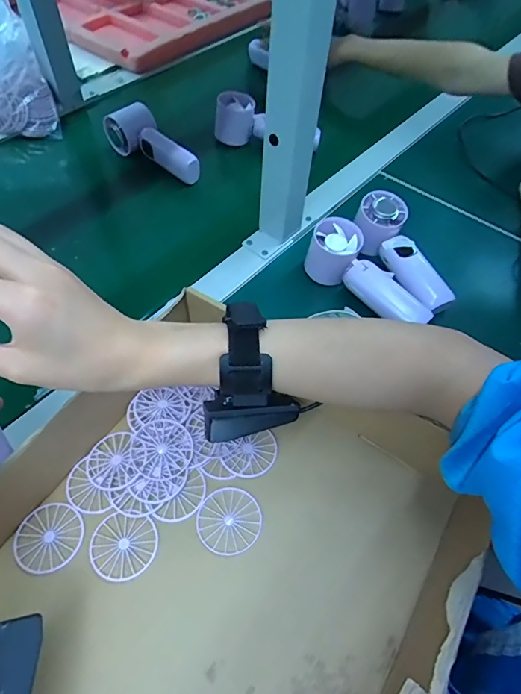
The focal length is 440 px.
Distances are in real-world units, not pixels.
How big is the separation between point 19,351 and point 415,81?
0.695 meters

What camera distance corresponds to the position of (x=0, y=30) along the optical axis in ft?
1.967

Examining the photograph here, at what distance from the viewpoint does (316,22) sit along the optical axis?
1.119 ft

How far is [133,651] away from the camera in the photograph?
0.303 m

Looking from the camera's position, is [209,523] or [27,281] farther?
[209,523]

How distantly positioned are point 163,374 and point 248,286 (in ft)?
0.928

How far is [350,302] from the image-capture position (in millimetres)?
489

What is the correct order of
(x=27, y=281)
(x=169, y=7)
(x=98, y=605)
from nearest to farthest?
(x=27, y=281), (x=98, y=605), (x=169, y=7)

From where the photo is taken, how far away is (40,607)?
0.318m

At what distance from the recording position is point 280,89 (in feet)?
1.284

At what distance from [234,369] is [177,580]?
16.8 cm

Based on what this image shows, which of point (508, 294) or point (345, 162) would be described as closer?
point (508, 294)

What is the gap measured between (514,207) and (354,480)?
0.440m

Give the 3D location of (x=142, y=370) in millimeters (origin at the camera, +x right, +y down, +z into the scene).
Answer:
(-75, 15, 283)

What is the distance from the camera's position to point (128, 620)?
312mm

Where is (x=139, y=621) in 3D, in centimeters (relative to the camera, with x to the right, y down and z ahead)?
(-8.6, 19.4, 31.2)

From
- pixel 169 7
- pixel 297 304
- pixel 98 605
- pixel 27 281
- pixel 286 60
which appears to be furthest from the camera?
pixel 169 7

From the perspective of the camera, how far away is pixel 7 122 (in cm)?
63.9

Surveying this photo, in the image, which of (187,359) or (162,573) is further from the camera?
(162,573)

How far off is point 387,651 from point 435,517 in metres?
0.105

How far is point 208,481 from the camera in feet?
1.216

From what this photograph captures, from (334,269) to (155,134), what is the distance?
1.053 feet

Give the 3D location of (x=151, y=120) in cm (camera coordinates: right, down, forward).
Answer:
(-15.3, -31.7, 61.9)
